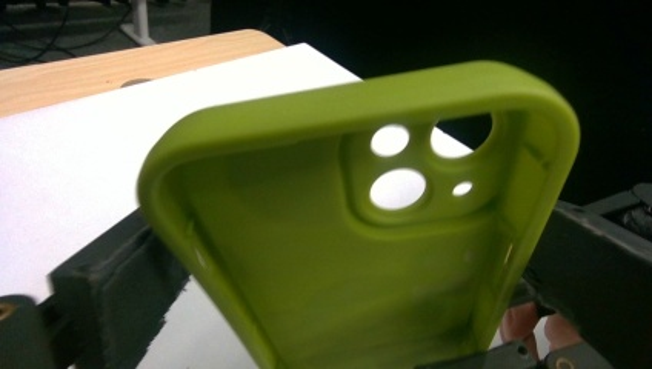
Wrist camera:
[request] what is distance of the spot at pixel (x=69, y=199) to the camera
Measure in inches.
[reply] The range from the camera to the spot at pixel (x=69, y=199) is 8.9 inches.
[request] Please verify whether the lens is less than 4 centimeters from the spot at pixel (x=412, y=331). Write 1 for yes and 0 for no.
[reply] 0
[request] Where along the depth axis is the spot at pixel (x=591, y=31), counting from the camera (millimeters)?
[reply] The camera sees the spot at pixel (x=591, y=31) at a depth of 594 millimeters.
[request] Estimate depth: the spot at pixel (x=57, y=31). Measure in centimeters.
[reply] The spot at pixel (x=57, y=31) appears at a camera distance of 147.6 centimeters.
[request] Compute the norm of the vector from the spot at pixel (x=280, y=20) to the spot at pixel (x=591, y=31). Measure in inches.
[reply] The distance separating the spot at pixel (x=280, y=20) and the spot at pixel (x=591, y=31) is roughly 45.3 inches.
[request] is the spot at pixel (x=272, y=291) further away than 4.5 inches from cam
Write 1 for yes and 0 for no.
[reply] 0
